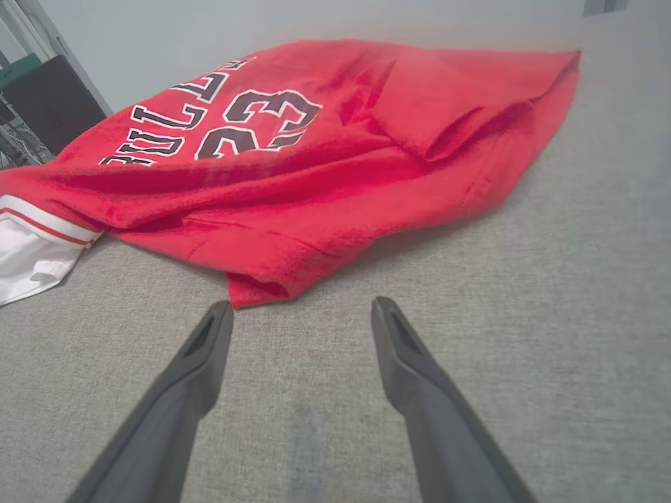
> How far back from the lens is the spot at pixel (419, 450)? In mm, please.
I'd estimate 71 mm.
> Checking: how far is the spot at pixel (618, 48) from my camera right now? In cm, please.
The depth is 25.3 cm.
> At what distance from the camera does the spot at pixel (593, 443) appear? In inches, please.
Depth: 4.0 in.
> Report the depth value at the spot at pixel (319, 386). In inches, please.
Around 5.2 in.
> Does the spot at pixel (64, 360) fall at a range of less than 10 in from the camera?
yes
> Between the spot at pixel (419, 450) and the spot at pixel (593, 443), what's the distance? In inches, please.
Somewhere around 2.6 in.
